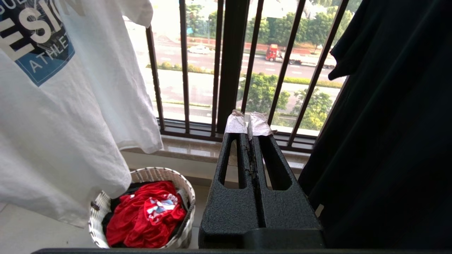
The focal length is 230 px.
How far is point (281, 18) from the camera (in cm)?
72.4
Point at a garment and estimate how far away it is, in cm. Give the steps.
Location: (149, 212)
Edges: (113, 214), (185, 214)
Span in the image = 185 - 113 = 72 px
Actual span ~ 25.7 cm
Depth = focal length * actual span / span in the image = 230 * 25.7 / 72 = 82.1 cm
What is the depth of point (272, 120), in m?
1.069
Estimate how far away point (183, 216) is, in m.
0.883
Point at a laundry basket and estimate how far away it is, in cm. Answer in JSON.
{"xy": [148, 174], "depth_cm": 92.7}
